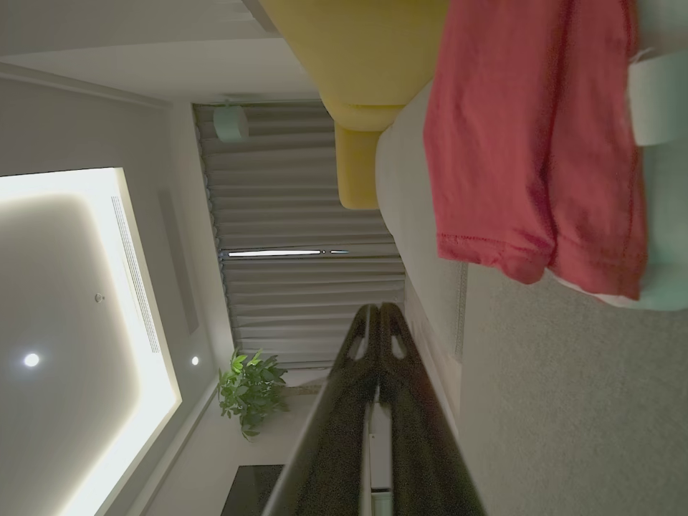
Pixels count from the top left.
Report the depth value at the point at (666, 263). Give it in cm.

10.7 cm

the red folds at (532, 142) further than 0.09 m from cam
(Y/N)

Y

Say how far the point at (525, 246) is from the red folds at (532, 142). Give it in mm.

47 mm

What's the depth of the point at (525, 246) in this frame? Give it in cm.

16.0 cm

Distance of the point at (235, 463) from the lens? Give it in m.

2.984 m

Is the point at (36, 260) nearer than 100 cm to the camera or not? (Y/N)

N

